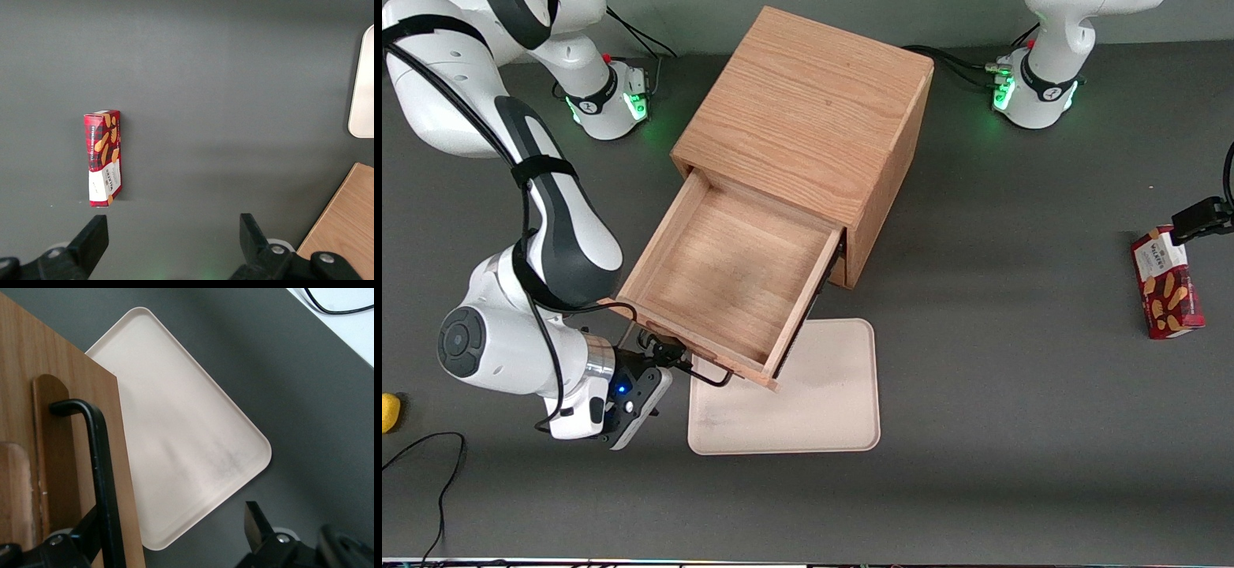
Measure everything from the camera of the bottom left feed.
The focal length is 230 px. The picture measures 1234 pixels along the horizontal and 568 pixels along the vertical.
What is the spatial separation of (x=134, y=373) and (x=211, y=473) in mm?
237

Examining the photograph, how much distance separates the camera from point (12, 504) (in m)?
0.12

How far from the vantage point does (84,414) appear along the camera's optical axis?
13.5 centimetres

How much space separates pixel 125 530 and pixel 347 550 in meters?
0.16

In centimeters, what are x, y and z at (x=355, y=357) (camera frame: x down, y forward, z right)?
(-11.1, 34.9, 26.0)

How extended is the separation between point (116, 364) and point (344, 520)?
467 millimetres

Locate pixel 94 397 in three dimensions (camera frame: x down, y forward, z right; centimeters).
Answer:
(-2.8, 20.2, -8.6)

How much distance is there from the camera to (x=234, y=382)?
0.39m

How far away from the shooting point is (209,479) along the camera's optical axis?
14.88 inches

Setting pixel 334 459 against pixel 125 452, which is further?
pixel 334 459

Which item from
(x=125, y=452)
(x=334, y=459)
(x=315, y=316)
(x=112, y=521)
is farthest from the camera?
(x=315, y=316)

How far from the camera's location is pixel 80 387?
18.6 centimetres

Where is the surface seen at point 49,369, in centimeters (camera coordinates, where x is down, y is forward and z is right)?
(-4.2, 15.9, -9.9)

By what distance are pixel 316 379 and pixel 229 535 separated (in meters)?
0.29

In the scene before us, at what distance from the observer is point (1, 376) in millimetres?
125

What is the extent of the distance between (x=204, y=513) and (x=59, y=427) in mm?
288

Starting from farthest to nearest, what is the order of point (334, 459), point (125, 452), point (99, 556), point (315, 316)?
point (315, 316) > point (334, 459) > point (125, 452) > point (99, 556)

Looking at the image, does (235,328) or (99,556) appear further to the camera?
(235,328)

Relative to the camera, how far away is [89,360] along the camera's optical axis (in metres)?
0.21

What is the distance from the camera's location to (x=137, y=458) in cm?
40.9

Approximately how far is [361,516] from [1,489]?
41.9 centimetres

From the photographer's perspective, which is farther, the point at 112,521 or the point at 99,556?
the point at 99,556

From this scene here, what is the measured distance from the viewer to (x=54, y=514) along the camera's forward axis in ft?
0.43
